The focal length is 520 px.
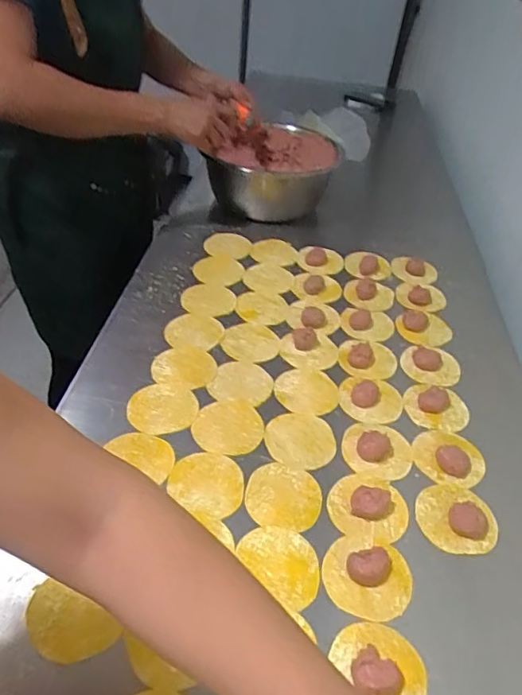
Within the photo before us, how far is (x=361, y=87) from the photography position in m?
1.369

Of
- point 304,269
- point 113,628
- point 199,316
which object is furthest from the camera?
point 304,269

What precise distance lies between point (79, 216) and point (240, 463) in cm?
66.0

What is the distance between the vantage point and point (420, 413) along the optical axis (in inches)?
25.81

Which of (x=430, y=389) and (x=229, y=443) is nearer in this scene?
(x=229, y=443)

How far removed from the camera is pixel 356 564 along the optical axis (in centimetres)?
48.4

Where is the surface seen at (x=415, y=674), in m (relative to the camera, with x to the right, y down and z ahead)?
(0.130, 0.276, 0.434)

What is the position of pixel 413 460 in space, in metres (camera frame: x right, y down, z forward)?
(0.178, 0.132, 0.602)

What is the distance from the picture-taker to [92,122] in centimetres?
77.8

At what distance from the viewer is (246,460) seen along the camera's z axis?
0.590m

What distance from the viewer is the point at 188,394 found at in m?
0.655

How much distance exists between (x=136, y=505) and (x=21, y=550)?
0.062 meters

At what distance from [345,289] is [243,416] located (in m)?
0.330

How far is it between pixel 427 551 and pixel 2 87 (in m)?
0.915

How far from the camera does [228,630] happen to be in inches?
10.57

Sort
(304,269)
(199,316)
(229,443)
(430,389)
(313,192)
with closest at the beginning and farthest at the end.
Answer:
(229,443)
(430,389)
(199,316)
(304,269)
(313,192)

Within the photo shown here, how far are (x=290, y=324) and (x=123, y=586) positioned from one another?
1.764 feet

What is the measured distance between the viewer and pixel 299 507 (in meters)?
0.541

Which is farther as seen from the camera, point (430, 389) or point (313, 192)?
point (313, 192)

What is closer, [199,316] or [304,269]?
[199,316]

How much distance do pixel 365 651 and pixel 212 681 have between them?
0.719 feet

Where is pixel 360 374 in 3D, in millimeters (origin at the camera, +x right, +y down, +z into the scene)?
(136, 37, 701)

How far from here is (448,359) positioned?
28.47 inches
